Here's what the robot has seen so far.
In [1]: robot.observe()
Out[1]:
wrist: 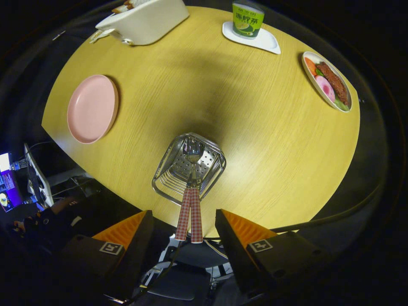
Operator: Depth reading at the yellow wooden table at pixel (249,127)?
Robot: It's 0.26 metres away.
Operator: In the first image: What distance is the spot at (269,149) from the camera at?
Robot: Its depth is about 0.26 metres.
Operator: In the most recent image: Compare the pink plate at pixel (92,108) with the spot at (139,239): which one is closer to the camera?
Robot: The nearer one is the spot at (139,239).
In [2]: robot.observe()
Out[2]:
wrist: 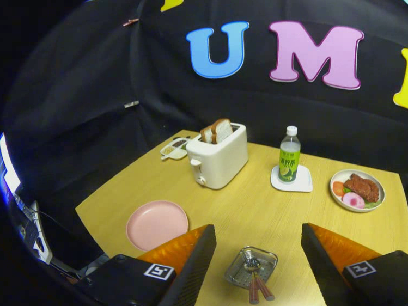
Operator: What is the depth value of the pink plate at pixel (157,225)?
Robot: Roughly 0.51 metres.
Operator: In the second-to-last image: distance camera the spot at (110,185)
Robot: About 0.32 metres from the camera.
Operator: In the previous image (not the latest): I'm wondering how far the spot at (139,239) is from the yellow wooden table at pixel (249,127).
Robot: Just about 0.26 metres.
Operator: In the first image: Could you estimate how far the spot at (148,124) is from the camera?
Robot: Roughly 0.28 metres from the viewpoint.
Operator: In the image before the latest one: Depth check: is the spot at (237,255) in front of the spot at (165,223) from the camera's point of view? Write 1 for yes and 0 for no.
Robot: 1
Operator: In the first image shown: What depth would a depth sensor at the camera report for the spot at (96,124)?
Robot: About 0.29 metres from the camera.
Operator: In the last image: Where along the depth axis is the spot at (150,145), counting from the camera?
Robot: Depth: 1.33 metres.
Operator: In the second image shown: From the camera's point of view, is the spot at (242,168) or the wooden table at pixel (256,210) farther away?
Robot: I'd go with the spot at (242,168).
